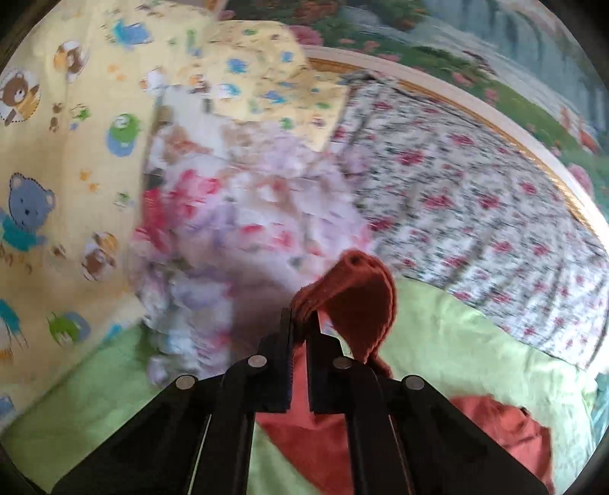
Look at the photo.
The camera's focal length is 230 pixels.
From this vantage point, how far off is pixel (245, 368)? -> about 0.071 m
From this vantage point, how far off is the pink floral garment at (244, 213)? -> about 0.208 m
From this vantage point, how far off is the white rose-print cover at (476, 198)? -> about 0.365 m
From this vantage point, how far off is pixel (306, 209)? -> about 0.282 m
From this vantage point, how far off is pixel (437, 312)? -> about 0.418 m
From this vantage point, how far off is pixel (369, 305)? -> about 0.115 m
